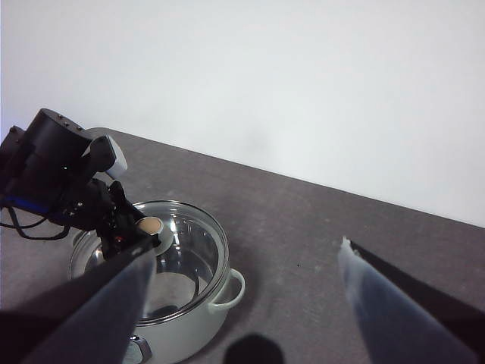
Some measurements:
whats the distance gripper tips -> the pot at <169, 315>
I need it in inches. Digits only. 14.6
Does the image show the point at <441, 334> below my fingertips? yes
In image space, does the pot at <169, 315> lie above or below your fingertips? below
